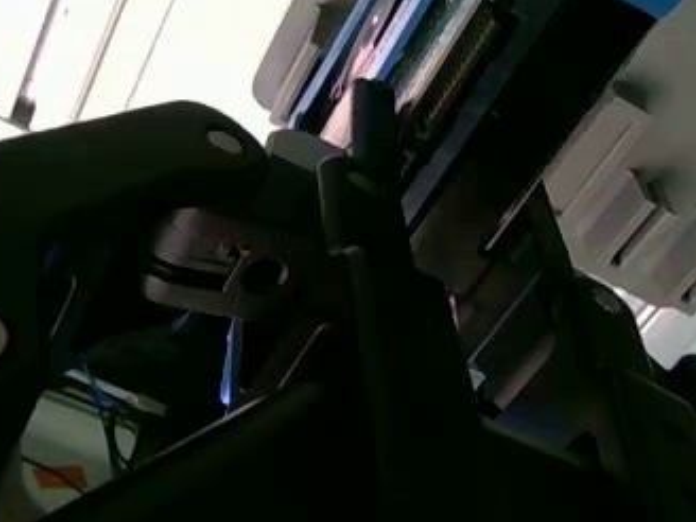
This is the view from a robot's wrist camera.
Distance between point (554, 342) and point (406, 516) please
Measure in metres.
About 0.06m.
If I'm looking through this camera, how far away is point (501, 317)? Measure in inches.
About 5in.
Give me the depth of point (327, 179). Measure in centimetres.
About 12cm.
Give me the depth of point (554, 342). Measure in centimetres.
About 12cm.
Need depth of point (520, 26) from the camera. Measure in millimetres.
About 128mm.
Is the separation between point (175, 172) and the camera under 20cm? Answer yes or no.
Yes.
